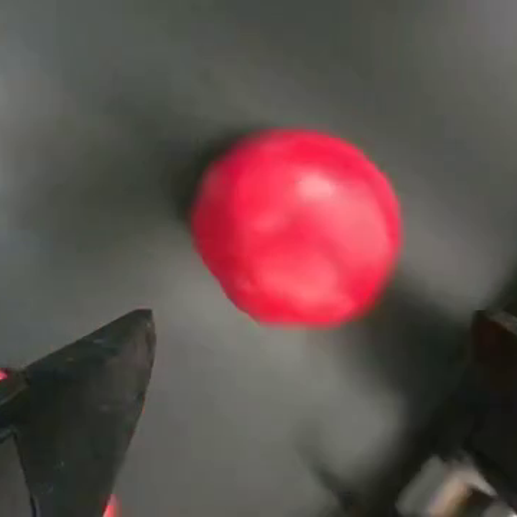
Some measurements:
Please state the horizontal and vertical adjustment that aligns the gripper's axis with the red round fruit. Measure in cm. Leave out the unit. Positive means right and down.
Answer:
[-0.6, -1.5]
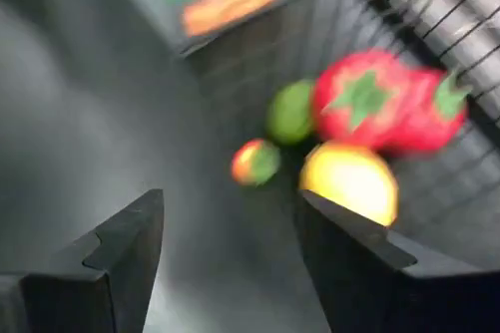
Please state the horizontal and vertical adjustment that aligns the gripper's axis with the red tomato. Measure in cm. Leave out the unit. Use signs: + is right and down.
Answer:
[9.1, -1.6]
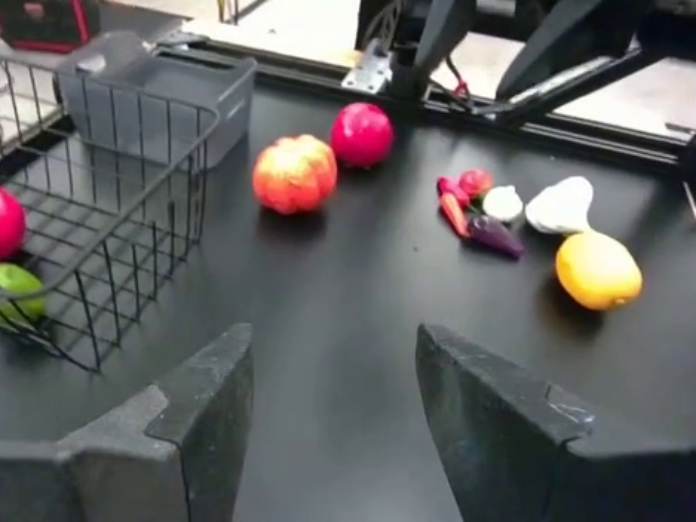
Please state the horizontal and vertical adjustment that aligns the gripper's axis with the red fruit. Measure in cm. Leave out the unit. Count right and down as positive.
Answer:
[6.4, -0.5]
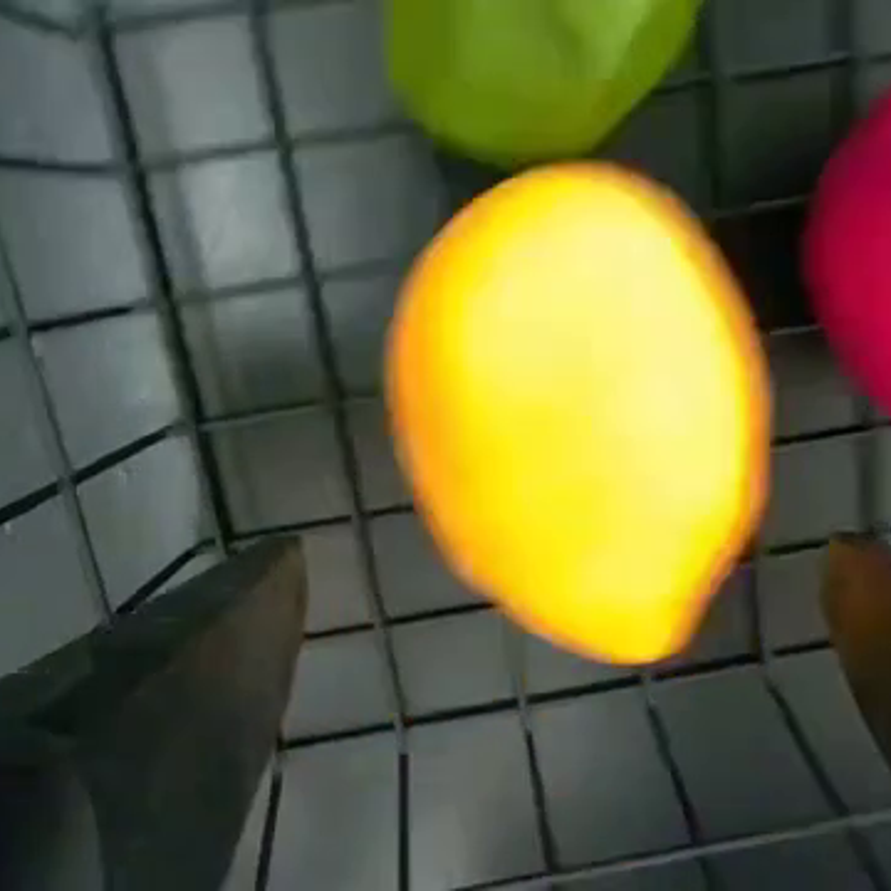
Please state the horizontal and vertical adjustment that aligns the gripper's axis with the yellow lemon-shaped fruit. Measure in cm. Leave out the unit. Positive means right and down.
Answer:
[-0.1, -1.7]
